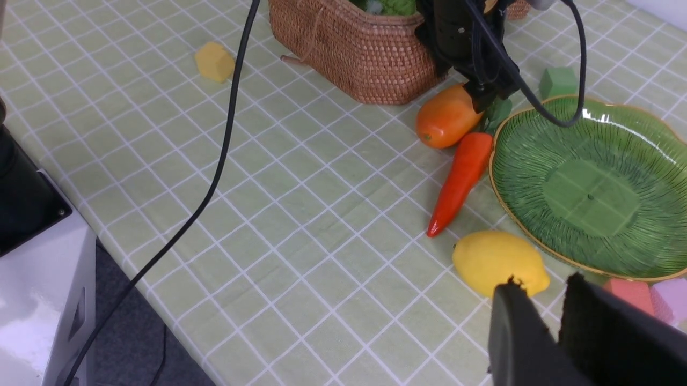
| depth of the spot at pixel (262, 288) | 500 mm |
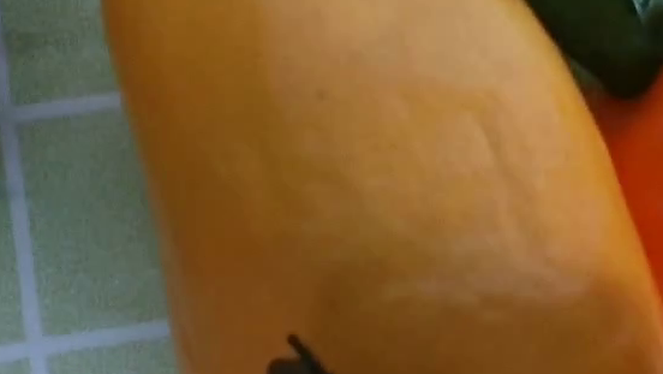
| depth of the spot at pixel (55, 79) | 185 mm |
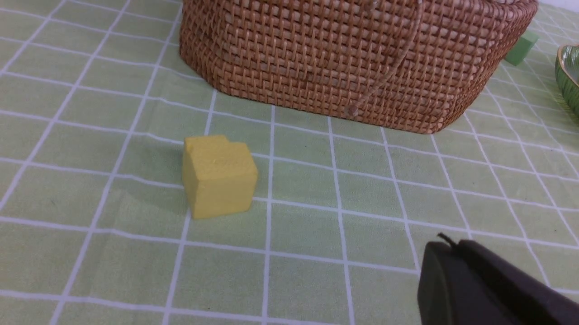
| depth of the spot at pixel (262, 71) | 309 mm |
